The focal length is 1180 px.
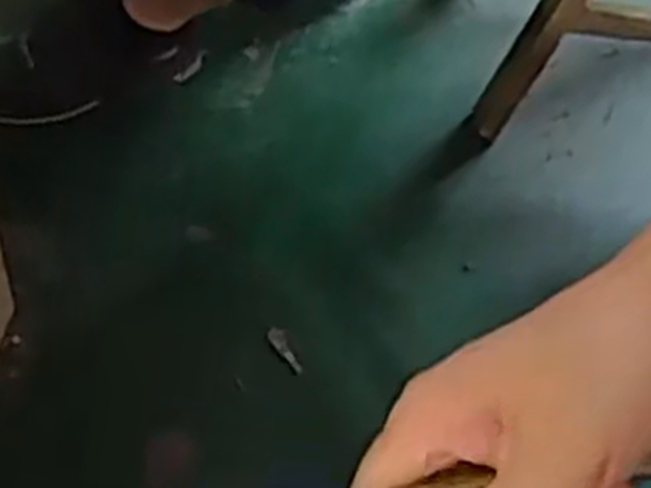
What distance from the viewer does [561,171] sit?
1.296m

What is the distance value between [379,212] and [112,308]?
30.7 centimetres

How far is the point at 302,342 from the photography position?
1.148 m

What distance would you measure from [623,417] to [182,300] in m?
0.818

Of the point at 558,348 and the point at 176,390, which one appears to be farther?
the point at 176,390

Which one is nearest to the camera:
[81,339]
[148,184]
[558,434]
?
[558,434]

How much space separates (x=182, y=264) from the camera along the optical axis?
1.175 m

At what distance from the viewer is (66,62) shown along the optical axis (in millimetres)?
1284

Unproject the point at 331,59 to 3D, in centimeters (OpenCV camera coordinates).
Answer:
(0.6, -20.6, 134.1)

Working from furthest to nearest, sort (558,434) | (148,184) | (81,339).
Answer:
(148,184) → (81,339) → (558,434)

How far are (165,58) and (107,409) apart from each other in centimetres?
41.9

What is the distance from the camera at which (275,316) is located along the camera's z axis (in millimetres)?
1161

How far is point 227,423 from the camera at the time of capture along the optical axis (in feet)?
3.610

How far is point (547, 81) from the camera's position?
4.306 ft

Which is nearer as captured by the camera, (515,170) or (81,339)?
(81,339)

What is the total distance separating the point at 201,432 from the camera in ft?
3.579

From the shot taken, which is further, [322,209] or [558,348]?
[322,209]

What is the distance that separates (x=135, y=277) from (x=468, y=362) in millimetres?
806

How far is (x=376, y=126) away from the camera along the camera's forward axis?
4.271ft

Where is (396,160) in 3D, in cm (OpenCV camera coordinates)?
(7.5, -8.9, 128.9)

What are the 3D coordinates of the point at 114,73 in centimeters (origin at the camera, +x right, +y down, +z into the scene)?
(-23.2, -18.7, 128.8)

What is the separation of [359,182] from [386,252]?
91mm

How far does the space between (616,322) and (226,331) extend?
2.599 feet
